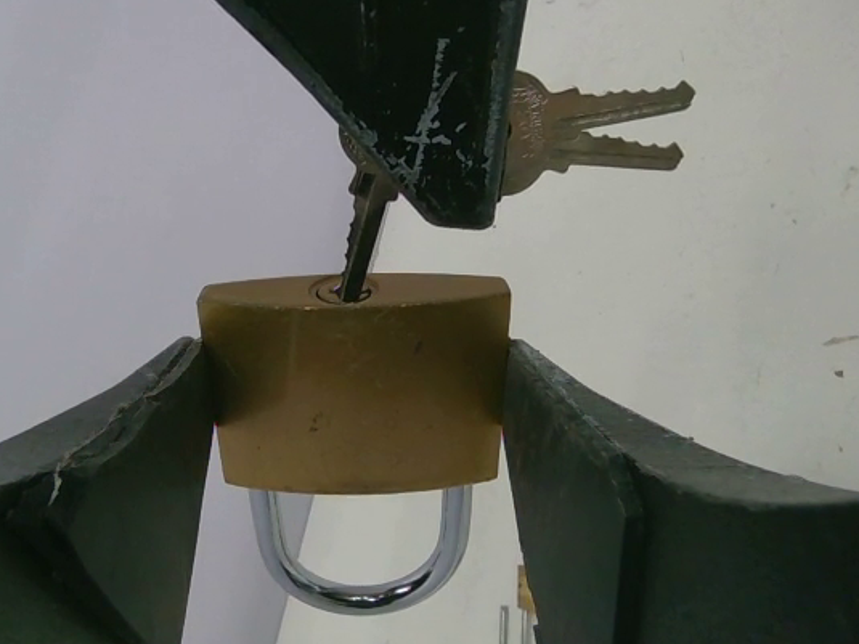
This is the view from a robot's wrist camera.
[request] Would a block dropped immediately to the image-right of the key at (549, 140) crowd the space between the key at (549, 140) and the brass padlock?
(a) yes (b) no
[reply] b
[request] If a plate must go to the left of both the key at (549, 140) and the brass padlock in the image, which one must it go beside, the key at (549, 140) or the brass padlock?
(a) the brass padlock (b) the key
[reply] a
